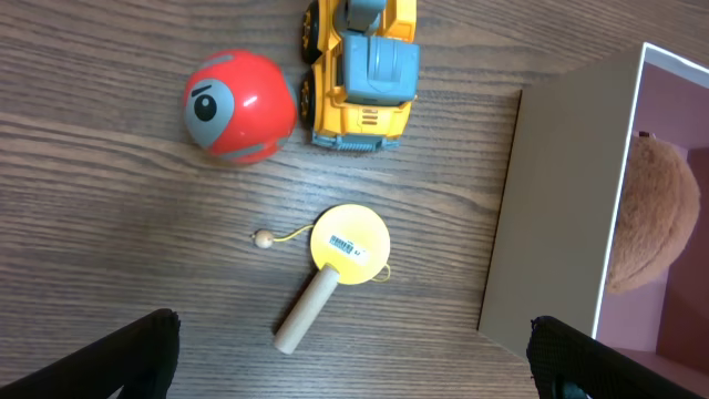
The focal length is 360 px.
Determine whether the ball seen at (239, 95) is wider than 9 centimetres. no
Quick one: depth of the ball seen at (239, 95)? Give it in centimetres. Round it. 17 centimetres
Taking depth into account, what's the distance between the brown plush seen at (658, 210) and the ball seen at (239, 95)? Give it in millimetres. 237 millimetres
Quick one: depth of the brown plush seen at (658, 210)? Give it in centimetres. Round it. 20 centimetres
